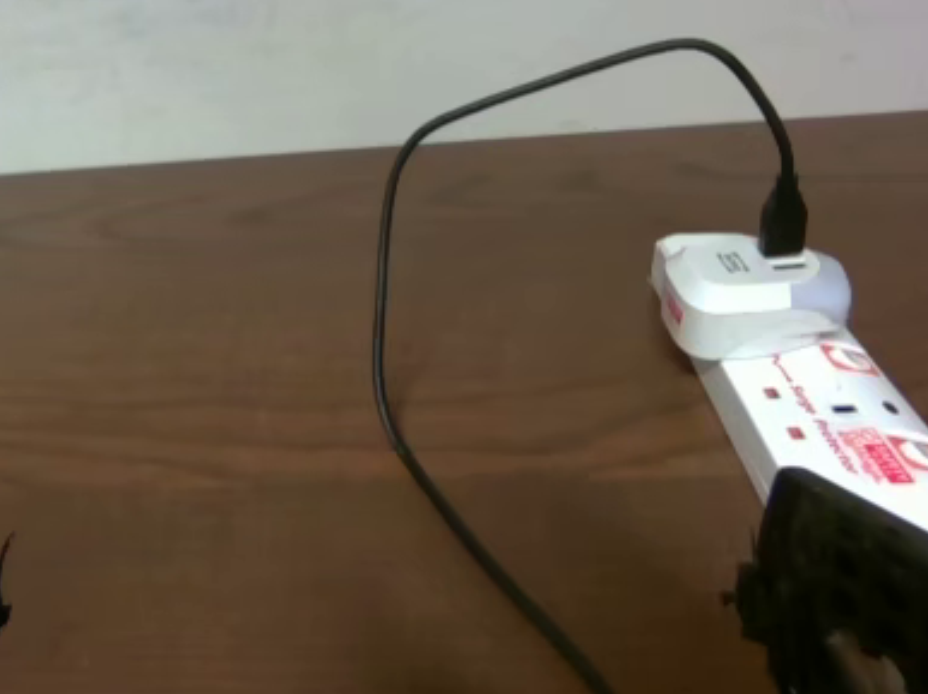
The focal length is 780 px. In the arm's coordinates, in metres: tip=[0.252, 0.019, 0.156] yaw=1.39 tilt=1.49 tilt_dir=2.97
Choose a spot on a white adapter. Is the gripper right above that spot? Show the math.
White adapter: pixel (739, 289)
Where the gripper would land: below the picture
Error right in the picture ≈ 0.145 m
Error up in the picture ≈ 0.206 m
Picture right, in the arm's axes = (cos(yaw), sin(yaw)) = (cos(1.39), sin(1.39)) = (0.180, 0.984)
Picture up, in the arm's axes = (-sin(yaw), cos(yaw)) = (-0.984, 0.180)
Move = error right × picture right + error up × picture up = 0.145 × (0.180, 0.984) + 0.206 × (-0.984, 0.180) = (-0.177, 0.180) m
Goal = tip + move = (0.252, 0.019) + (-0.177, 0.180) = (0.075, 0.199) m
Length of the move = √((-0.177)² + 0.180²) = 0.252 m
Lined up (within 0.02 m)? 0.252 ≥ 0.02, so no
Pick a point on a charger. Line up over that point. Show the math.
Charger: pixel (378, 320)
Where the gripper would land: below the picture
Error right in the picture ≈ -0.005 m
Error up in the picture ≈ 0.271 m
Picture right, in the arm's axes = (cos(yaw), sin(yaw)) = (cos(1.39), sin(1.39)) = (0.180, 0.984)
Picture up, in the arm's axes = (-sin(yaw), cos(yaw)) = (-0.984, 0.180)
Move = error right × picture right + error up × picture up = -0.005 × (0.180, 0.984) + 0.271 × (-0.984, 0.180) = (-0.268, 0.044) m
Goal = tip + move = (0.252, 0.019) + (-0.268, 0.044) = (-0.016, 0.063) m
Length of the move = √((-0.268)² + 0.044²) = 0.272 m
Lined up to begin with (within 0.02 m)? 0.272 ≥ 0.02, so no
